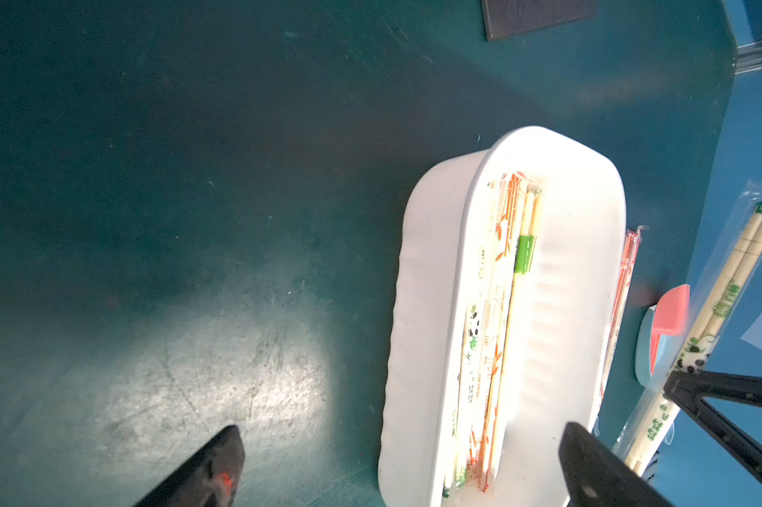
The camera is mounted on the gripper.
If the shallow white plastic tray at <579, 241> slid sideways at a constant speed, which way, right or left, would get it out of the photo sooner?

Right

Which half of the photo should I crop off to remove the part of the shallow white plastic tray at <579, 241>, left or right?

Right

